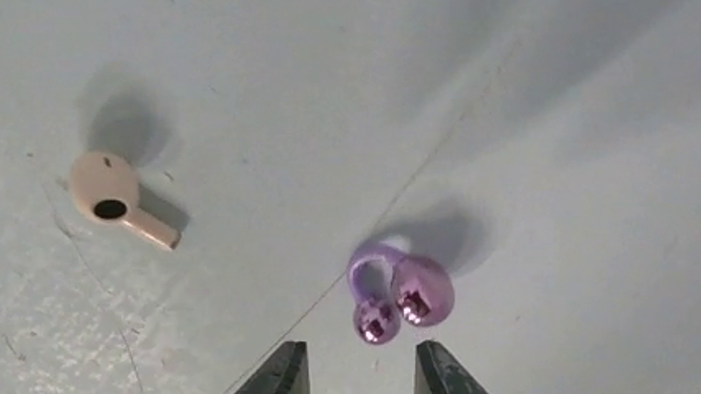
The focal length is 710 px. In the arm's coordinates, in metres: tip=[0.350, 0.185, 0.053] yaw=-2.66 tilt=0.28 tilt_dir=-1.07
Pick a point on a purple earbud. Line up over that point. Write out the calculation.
Purple earbud: pixel (422, 289)
Spot straight below the gripper: (362, 249)
Error right in the image ≈ 0.015 m
Error up in the image ≈ -0.008 m
Image right, in the arm's axes = (cos(yaw), sin(yaw)) = (cos(-2.66), sin(-2.66)) = (-0.886, -0.463)
Image up, in the arm's axes = (-sin(yaw), cos(yaw)) = (0.463, -0.886)
Move = error right × image right + error up × image up = 0.015 × (-0.886, -0.463) + (-0.008) × (0.463, -0.886) = (-0.017, 0.000) m
Target = tip + move = (0.350, 0.185) + (-0.017, 0.000) = (0.333, 0.185) m
Length of the move = √((-0.017)² + 0.000²) = 0.017 m
Lined up already (within 0.02 m)? 0.017 < 0.02, so yes
